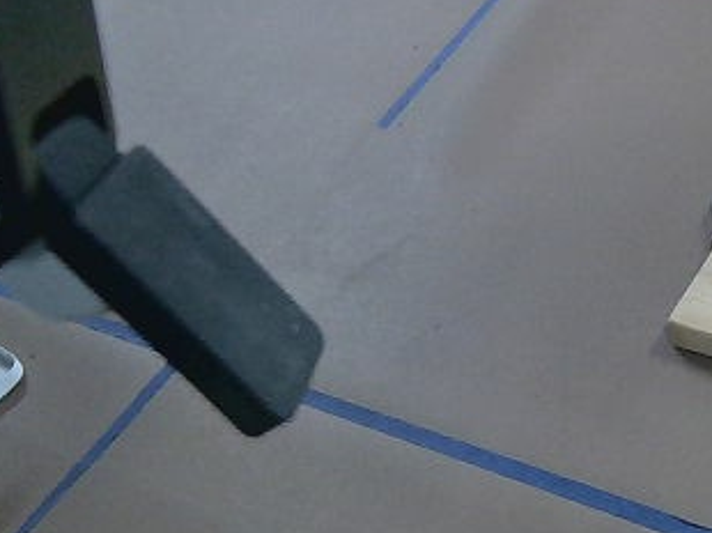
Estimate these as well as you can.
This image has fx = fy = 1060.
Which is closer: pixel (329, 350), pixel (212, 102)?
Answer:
Of the two, pixel (329, 350) and pixel (212, 102), the one nearest the camera is pixel (329, 350).
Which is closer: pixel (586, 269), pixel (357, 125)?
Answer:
Of the two, pixel (586, 269) and pixel (357, 125), the one nearest the camera is pixel (586, 269).
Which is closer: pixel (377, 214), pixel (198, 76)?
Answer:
Of the two, pixel (377, 214) and pixel (198, 76), the one nearest the camera is pixel (377, 214).
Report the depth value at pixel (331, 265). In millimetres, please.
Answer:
In this image, the depth of pixel (331, 265) is roughly 625 mm.
